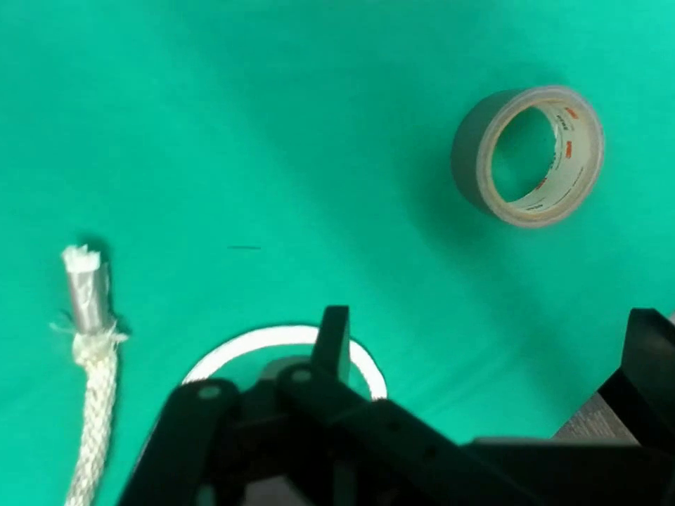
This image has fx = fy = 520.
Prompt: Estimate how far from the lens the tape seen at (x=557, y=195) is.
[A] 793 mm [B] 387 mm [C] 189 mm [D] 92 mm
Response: [B] 387 mm

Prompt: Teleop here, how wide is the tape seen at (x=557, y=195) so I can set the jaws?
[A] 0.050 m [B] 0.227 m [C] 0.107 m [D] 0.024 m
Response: [C] 0.107 m

